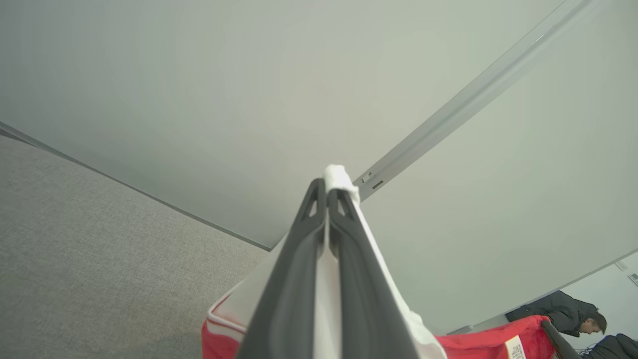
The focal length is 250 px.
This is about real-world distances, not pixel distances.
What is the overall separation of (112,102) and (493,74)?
81.3 cm

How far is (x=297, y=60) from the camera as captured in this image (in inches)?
19.00

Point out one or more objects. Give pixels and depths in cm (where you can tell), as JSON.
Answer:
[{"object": "metal rail", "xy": [473, 99], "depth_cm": 54.4}, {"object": "white tuft", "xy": [339, 177]}]

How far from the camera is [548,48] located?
0.478 meters

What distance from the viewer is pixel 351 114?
55.2 centimetres

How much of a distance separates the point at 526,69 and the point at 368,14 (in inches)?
14.31

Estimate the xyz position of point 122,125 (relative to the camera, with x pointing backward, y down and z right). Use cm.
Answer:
(-52.9, -10.3, -43.6)

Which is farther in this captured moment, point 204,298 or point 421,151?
point 421,151

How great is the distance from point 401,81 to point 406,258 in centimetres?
62.9

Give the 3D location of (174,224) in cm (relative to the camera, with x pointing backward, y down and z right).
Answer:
(-34.6, 7.6, -20.7)

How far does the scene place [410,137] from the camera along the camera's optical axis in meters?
0.599

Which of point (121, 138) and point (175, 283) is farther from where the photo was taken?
point (121, 138)

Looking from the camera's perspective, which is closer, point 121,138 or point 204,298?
point 204,298

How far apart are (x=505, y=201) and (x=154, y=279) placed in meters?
0.883

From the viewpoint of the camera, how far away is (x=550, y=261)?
92.5 centimetres

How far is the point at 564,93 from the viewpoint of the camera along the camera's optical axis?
53.6 cm

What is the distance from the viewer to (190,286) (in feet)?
0.975

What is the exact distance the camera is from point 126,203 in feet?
1.041
